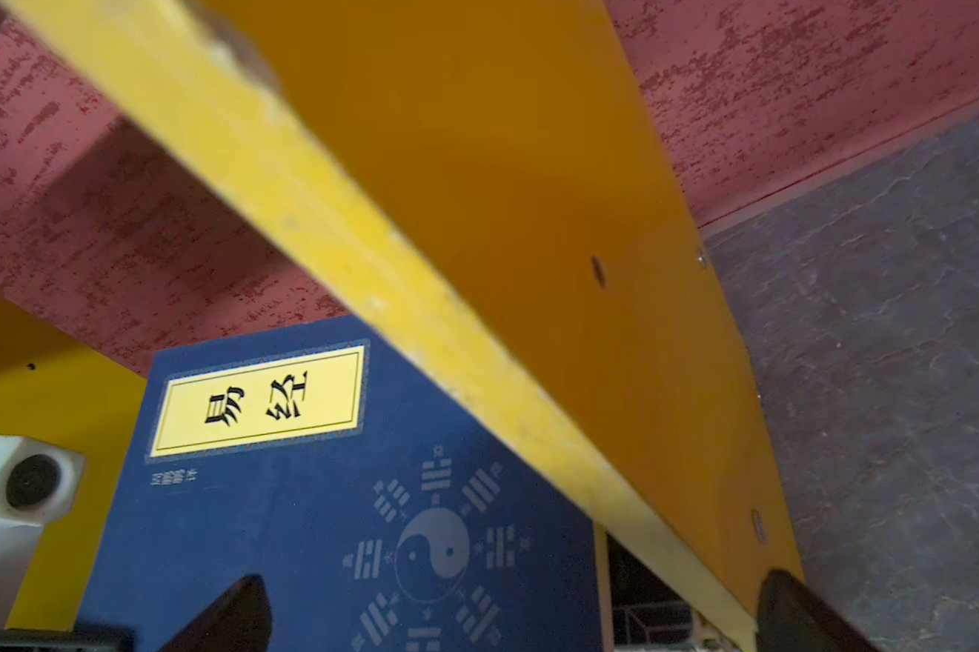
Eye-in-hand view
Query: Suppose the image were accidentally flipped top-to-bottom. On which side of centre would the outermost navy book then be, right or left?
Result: left
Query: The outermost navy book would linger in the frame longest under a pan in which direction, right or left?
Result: left
